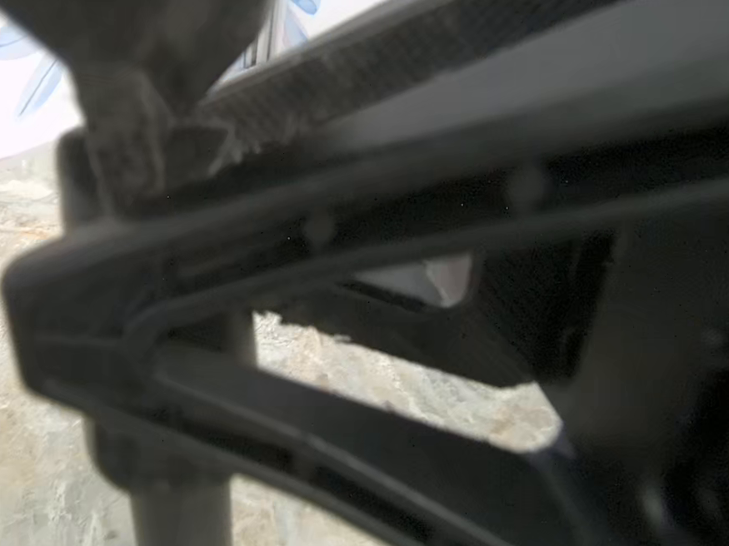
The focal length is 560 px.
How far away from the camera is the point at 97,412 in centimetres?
5.7

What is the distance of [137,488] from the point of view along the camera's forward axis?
2.73 inches

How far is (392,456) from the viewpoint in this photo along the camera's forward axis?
64 millimetres

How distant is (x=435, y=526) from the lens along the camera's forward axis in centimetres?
6.3

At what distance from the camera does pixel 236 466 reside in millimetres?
62

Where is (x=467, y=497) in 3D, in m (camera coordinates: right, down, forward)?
(0.009, 0.022, 0.065)

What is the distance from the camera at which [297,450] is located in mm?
60

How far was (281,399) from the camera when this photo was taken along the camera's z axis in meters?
0.06

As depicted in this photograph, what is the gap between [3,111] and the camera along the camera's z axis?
46.7cm

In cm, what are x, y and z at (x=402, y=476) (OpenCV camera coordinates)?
(0.3, 1.9, 6.3)

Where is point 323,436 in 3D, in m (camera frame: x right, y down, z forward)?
(-0.005, 0.016, 0.061)

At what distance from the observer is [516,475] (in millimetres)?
70
